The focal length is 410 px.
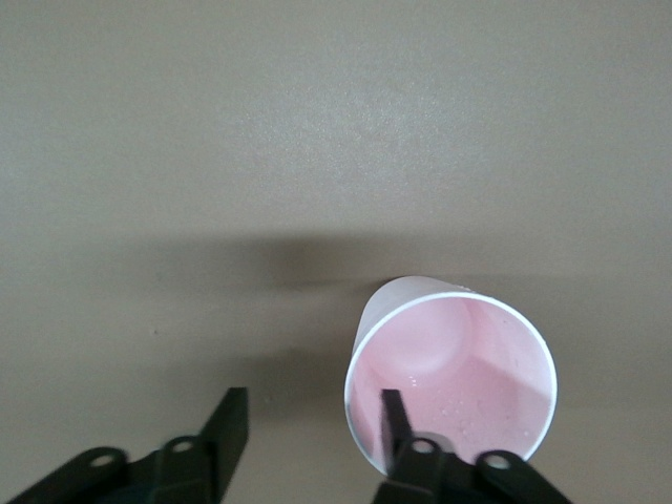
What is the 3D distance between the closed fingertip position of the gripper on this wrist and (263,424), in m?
0.079

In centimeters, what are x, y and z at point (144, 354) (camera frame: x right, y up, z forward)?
(-10.7, -5.4, 22.2)

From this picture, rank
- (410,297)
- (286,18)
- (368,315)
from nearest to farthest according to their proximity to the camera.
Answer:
(410,297) < (368,315) < (286,18)

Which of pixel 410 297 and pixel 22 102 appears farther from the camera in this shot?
pixel 22 102

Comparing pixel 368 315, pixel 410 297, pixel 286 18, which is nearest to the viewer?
pixel 410 297

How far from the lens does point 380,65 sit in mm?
203

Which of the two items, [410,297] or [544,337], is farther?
[544,337]

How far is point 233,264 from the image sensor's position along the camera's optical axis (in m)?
0.216

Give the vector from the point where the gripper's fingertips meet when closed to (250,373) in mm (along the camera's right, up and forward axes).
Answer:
(-39, -2, 60)

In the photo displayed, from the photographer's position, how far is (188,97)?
8.02 inches

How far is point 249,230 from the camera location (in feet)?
0.701

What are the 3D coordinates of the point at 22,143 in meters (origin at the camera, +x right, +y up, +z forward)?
(-0.162, 0.058, 0.206)

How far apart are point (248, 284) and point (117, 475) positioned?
12.1 centimetres

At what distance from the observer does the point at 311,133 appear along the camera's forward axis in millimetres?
207

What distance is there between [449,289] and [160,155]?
0.158 metres

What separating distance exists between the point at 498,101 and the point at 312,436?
0.206 metres

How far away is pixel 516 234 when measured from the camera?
0.215 meters

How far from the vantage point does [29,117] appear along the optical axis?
20.4 centimetres

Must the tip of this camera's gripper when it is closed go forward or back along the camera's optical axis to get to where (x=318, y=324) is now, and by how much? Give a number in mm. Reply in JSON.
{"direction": "forward", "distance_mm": 57}

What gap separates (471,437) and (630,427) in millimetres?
135

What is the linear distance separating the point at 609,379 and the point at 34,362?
32.1 cm

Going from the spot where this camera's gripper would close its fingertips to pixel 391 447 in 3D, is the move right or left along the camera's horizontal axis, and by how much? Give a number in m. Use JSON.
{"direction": "right", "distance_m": 0.027}

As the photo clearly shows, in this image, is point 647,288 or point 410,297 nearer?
point 410,297

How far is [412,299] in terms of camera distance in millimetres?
136

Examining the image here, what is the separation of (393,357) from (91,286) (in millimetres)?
166

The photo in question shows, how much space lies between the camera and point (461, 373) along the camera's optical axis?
0.201m

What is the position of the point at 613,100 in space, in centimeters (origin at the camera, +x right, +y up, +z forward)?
(14.0, 8.0, 20.6)
